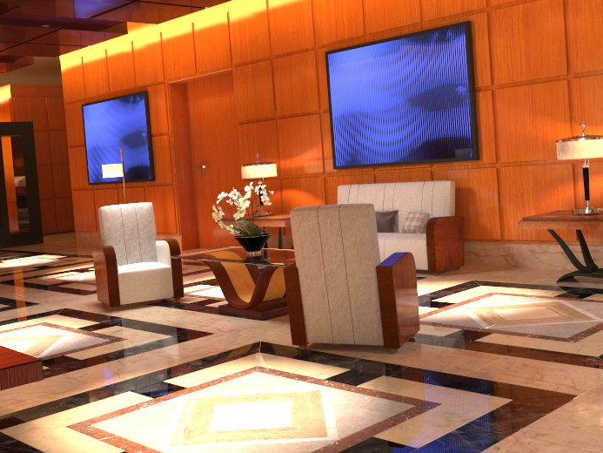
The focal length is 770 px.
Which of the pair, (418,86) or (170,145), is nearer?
(418,86)

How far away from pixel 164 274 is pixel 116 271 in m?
0.47

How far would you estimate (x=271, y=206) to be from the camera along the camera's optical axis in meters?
10.5

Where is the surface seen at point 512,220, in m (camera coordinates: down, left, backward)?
(-0.06, -2.16, -8.08)

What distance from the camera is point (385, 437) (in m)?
3.50

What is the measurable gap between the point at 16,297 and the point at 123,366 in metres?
3.87

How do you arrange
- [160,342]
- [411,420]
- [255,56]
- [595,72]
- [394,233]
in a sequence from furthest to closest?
[255,56]
[394,233]
[595,72]
[160,342]
[411,420]

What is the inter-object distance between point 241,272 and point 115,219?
1.54 metres

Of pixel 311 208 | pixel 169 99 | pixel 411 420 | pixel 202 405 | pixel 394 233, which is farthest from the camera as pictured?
pixel 169 99

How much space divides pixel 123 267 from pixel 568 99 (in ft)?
14.9

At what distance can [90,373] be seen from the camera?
194 inches

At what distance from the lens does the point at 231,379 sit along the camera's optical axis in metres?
4.58

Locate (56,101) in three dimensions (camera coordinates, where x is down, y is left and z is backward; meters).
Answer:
(-2.95, 5.79, -17.77)

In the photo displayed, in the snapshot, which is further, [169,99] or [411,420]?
[169,99]

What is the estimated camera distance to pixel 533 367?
4478mm

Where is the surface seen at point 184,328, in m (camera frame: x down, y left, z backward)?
(0.81, 0.93, -6.12)

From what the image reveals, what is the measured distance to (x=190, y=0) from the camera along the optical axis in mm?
9092

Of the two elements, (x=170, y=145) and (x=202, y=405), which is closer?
(x=202, y=405)

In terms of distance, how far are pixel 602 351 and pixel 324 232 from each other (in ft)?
5.85

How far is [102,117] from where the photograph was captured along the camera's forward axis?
1312cm

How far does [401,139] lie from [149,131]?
195 inches

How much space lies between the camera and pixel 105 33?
10696 mm

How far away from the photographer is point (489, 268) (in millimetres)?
8191
